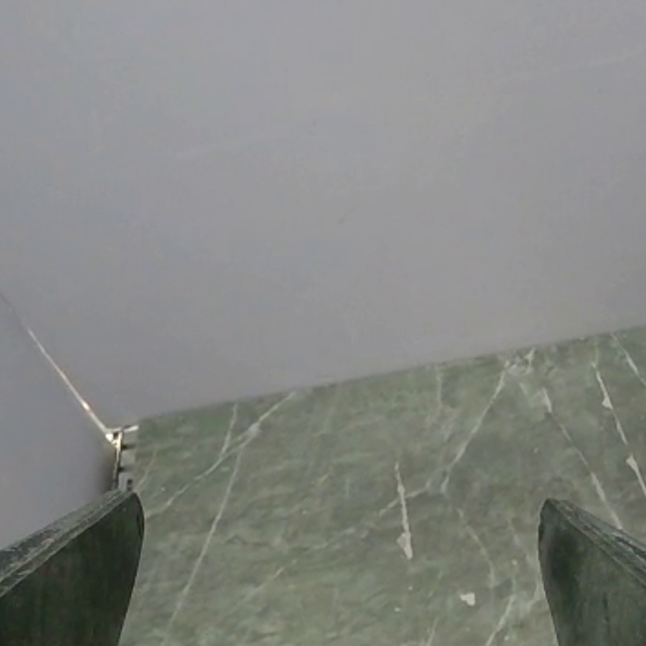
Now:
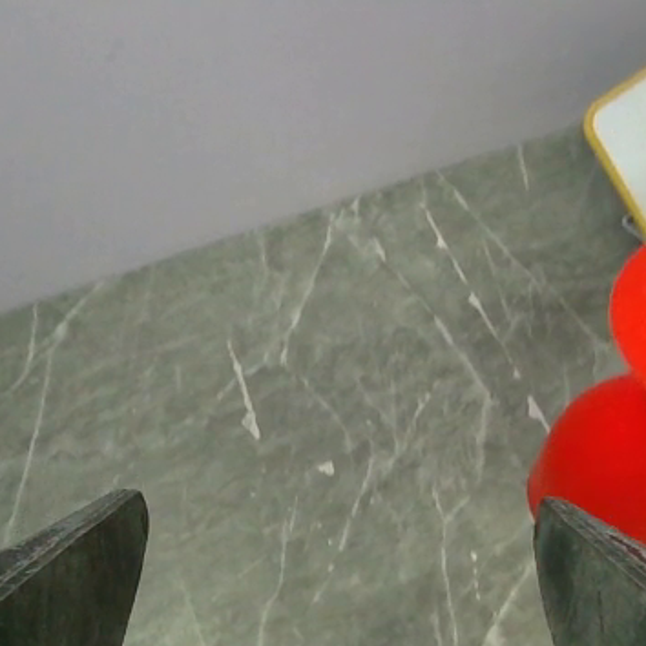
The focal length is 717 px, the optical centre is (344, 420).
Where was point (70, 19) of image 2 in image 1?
[317, 192]
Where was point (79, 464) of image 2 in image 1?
[250, 550]
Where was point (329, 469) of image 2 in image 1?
[470, 600]
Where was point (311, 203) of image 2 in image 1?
[489, 348]
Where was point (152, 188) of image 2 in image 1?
[353, 322]
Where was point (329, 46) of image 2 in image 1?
[528, 225]
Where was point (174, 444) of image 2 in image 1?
[334, 548]
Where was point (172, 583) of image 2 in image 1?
out of view
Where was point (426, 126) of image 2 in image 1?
[607, 295]
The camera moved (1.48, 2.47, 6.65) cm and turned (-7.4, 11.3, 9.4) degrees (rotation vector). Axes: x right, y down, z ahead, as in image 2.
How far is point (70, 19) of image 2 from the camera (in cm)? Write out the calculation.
Same point in image 1: (317, 192)
Lens distortion: too large to triangulate
Estimated depth ≈ 48.5 cm
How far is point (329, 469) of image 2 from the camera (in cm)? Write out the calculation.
Same point in image 1: (470, 600)
Lens distortion: small
With the camera's turn undone = (470, 600) rotated by (7.4, -11.3, -9.4) degrees = (346, 491)
Shift in y = 491 - 469 = 22 px
Pixels from centre = 491 - 420 = 71 px
Depth = (focal length × move down - pixels from centre × move ahead) / shift = (717 × 2.47 - 71 × 6.65) / 22 = (1770.99 - 472.15) / 22 = 1298.84 / 22 = 59.0 cm
